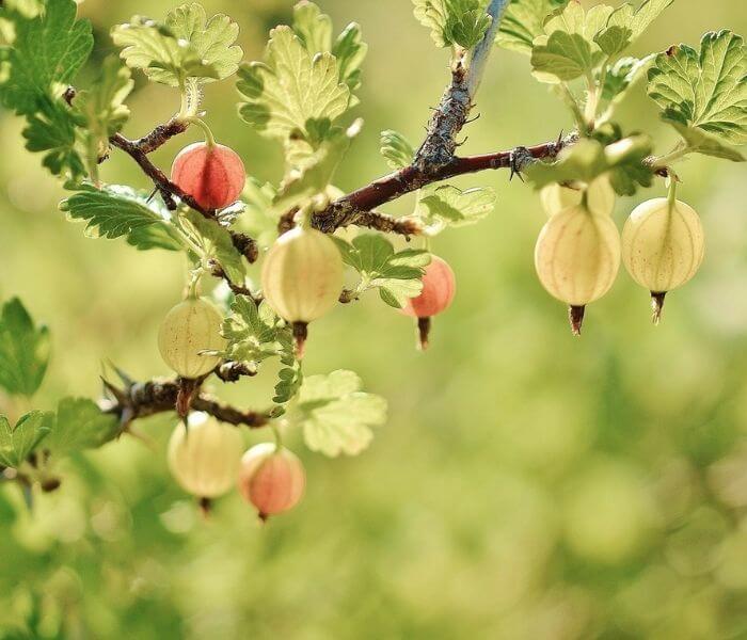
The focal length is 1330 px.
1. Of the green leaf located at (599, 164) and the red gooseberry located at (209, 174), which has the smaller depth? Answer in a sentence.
Weighing the green leaf located at (599, 164) against the red gooseberry located at (209, 174) for camera distance, the nearer is the green leaf.
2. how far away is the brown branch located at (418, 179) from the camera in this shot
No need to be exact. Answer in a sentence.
The depth of the brown branch located at (418, 179) is 236 millimetres.
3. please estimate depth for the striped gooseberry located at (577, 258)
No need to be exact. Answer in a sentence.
Looking through the camera, the striped gooseberry located at (577, 258) is about 225 millimetres away.
